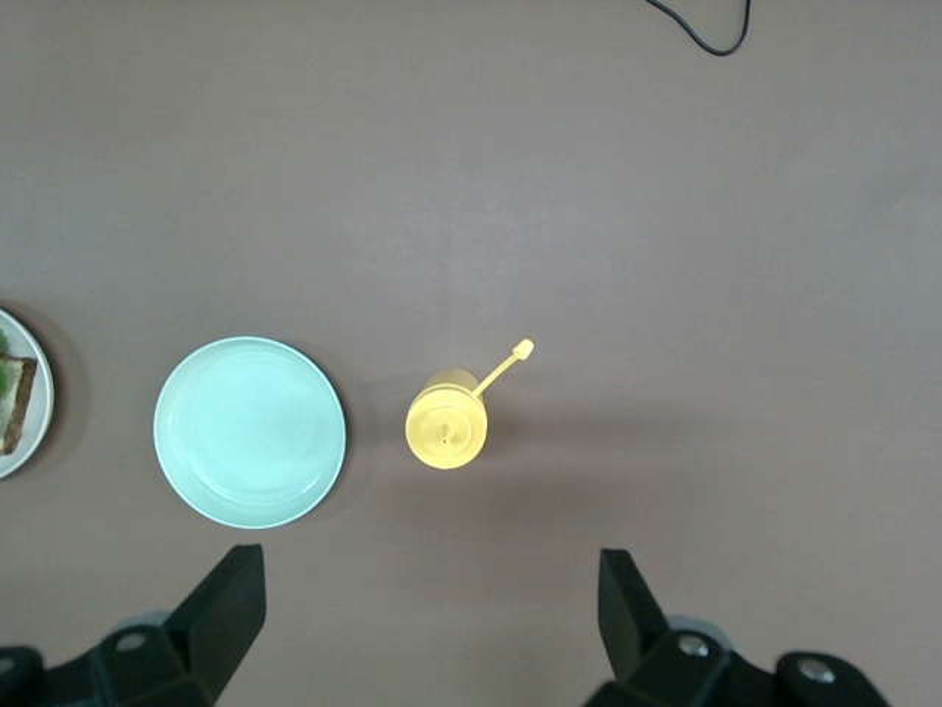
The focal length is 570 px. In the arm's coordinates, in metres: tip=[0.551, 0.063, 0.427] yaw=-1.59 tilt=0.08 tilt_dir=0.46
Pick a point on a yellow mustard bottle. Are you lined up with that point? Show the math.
Yellow mustard bottle: pixel (446, 427)
Spot straight below the gripper: (469, 419)
Offset right in the image ≈ -0.017 m
Offset up in the image ≈ -0.005 m
Image right, in the arm's axes = (cos(yaw), sin(yaw)) = (cos(-1.59), sin(-1.59)) = (-0.019, -1.000)
Image up, in the arm's axes = (-sin(yaw), cos(yaw)) = (1.000, -0.019)
Move = offset right × image right + offset up × image up = -0.017 × (-0.019, -1.000) + (-0.005) × (1.000, -0.019) = (-0.005, 0.017) m
Target = tip + move = (0.551, 0.063) + (-0.005, 0.017) = (0.546, 0.080) m
Distance to move = √((-0.005)² + 0.017²) = 0.018 m
Lined up (within 0.02 m)? 0.018 < 0.02, so yes
